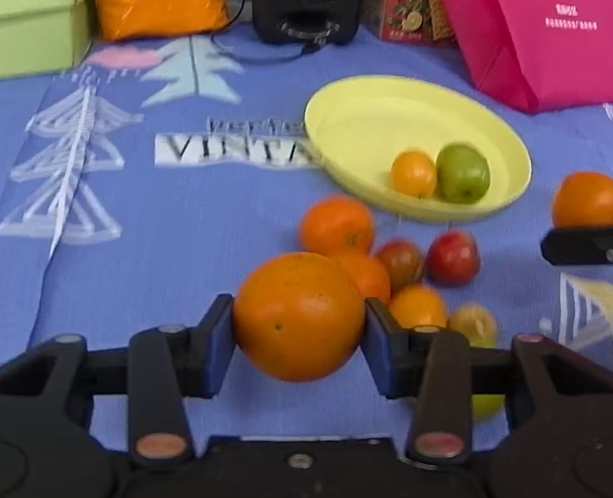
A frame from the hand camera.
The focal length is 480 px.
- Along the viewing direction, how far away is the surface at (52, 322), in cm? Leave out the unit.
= 20.9
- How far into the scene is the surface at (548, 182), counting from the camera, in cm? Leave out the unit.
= 36.1
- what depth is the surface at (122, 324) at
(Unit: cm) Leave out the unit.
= 21.7
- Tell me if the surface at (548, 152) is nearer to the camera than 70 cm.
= Yes
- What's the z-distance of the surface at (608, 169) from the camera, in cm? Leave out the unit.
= 39.3
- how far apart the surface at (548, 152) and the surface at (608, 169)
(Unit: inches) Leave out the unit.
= 2.7
